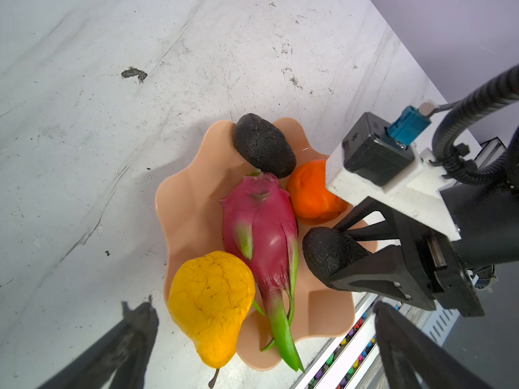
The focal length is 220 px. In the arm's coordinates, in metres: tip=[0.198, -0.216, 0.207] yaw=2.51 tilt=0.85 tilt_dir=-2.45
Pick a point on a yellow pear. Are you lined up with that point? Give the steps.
Yellow pear: at (210, 299)
Spot straight below the gripper: (236, 300)
Error right in the image ≈ -0.020 m
Error up in the image ≈ 0.002 m
Image right, in the arm's axes = (cos(yaw), sin(yaw)) = (cos(2.51), sin(2.51)) = (-0.807, 0.590)
Image up, in the arm's axes = (-sin(yaw), cos(yaw)) = (-0.590, -0.807)
Move = error right · image right + error up · image up = -0.020 · (-0.807, 0.590) + 0.002 · (-0.590, -0.807) = (0.015, -0.013) m
Target = tip + move = (0.198, -0.216) + (0.015, -0.013) = (0.213, -0.229) m
Length of the move = √(0.015² + (-0.013)²) = 0.01985 m
Lined up (within 0.02 m)? 0.01985 < 0.02, so yes
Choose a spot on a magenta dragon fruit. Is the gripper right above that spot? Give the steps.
Magenta dragon fruit: at (261, 229)
Spot straight below the gripper: (236, 300)
Error right in the image ≈ 0.024 m
Error up in the image ≈ 0.056 m
Image right, in the arm's axes = (cos(yaw), sin(yaw)) = (cos(2.51), sin(2.51)) = (-0.807, 0.590)
Image up, in the arm's axes = (-sin(yaw), cos(yaw)) = (-0.590, -0.807)
Move = error right · image right + error up · image up = 0.024 · (-0.807, 0.590) + 0.056 · (-0.590, -0.807) = (-0.052, -0.031) m
Target = tip + move = (0.198, -0.216) + (-0.052, -0.031) = (0.146, -0.247) m
Length of the move = √((-0.052)² + (-0.031)²) = 0.061 m
Lined up (within 0.02 m)? 0.061 ≥ 0.02, so no
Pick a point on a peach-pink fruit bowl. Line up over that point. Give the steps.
Peach-pink fruit bowl: at (193, 215)
Spot straight below the gripper: (236, 300)
Error right in the image ≈ -0.041 m
Error up in the image ≈ 0.079 m
Image right, in the arm's axes = (cos(yaw), sin(yaw)) = (cos(2.51), sin(2.51)) = (-0.807, 0.590)
Image up, in the arm's axes = (-sin(yaw), cos(yaw)) = (-0.590, -0.807)
Move = error right · image right + error up · image up = -0.041 · (-0.807, 0.590) + 0.079 · (-0.590, -0.807) = (-0.014, -0.088) m
Target = tip + move = (0.198, -0.216) + (-0.014, -0.088) = (0.184, -0.304) m
Length of the move = √((-0.014)² + (-0.088)²) = 0.089 m
Lined up already (within 0.02 m)? 0.089 ≥ 0.02, so no
